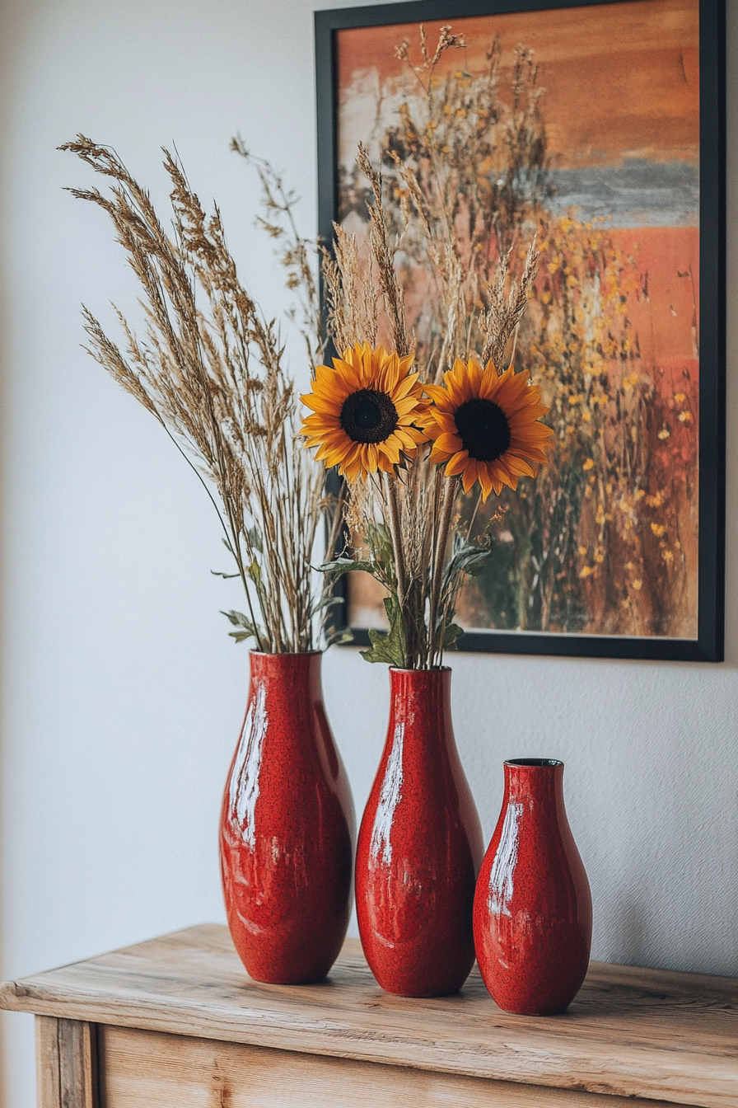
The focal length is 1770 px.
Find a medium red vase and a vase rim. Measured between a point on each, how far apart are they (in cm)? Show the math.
Medium red vase: pixel (287, 828), depth ≈ 144.5 cm
Vase rim: pixel (286, 654), depth ≈ 147.4 cm
Difference across the image ≈ 14.0 cm
Depth difference = 147.4 − 144.5 = 2.9 cm
Distance = √(difference across the image² + depth difference²) = √(14.0² + 2.9²) = 14.3 cm
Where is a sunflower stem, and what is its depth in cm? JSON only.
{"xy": [439, 570], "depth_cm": 143.9}
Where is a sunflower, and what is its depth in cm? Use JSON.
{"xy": [487, 425], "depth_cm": 137.9}
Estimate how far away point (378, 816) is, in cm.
143.1
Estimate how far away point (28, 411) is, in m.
1.80
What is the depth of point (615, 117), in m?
1.55
